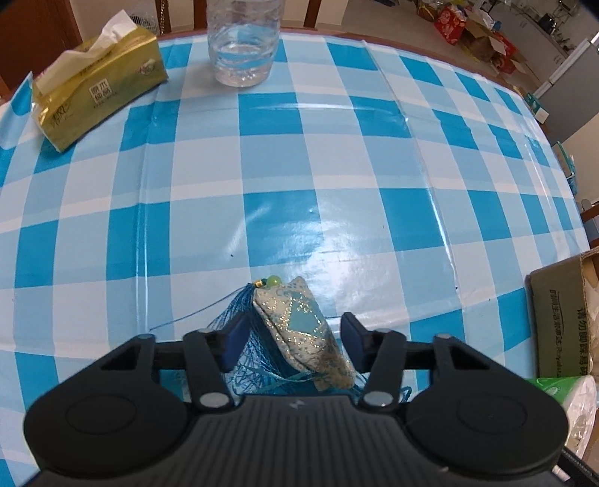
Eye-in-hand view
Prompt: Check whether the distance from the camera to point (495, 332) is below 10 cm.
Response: No

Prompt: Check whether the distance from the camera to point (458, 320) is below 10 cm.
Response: No

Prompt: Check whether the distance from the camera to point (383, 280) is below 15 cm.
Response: No

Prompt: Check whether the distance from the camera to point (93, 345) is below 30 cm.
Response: Yes

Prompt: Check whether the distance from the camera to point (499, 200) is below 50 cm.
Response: Yes

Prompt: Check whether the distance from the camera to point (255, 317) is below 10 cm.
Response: No

